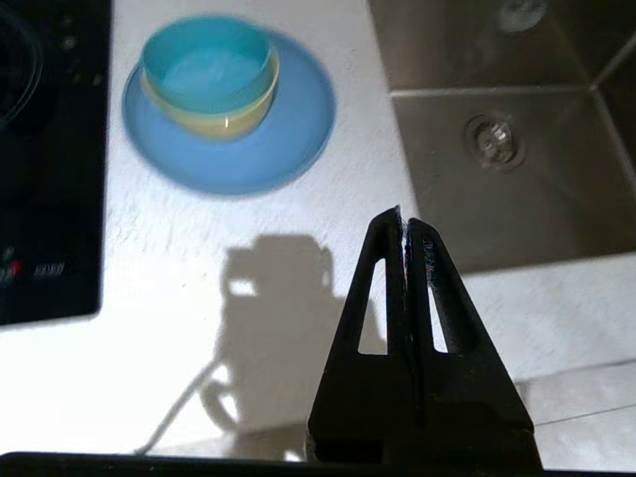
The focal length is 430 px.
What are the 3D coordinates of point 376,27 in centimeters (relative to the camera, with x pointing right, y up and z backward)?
(8.6, 30.8, -62.6)

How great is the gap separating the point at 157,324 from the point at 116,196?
126 millimetres

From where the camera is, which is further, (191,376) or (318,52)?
(318,52)

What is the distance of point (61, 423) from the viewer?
339mm

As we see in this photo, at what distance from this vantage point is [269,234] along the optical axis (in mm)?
403

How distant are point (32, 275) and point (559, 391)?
1.359 metres

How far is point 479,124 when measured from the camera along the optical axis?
2.497 feet

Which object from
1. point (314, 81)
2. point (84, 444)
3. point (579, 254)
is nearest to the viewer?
point (84, 444)

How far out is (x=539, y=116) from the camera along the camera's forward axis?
2.544 feet

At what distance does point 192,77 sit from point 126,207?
5.56 inches

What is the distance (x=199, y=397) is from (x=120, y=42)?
0.368 meters

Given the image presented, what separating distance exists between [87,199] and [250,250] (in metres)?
0.151

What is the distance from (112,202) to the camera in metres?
0.406

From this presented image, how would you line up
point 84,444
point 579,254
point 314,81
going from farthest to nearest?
point 579,254, point 314,81, point 84,444

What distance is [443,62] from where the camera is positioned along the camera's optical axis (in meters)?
0.704

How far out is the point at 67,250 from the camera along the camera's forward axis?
385mm

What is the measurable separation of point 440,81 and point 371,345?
563 mm

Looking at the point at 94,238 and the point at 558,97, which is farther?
the point at 558,97

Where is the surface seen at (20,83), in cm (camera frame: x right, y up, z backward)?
(-28.3, 14.8, -44.0)

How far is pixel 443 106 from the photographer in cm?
76.7

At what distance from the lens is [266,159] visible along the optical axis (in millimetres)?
430

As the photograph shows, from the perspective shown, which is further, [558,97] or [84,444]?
[558,97]

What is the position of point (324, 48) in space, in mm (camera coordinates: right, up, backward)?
(8, 217, -497)
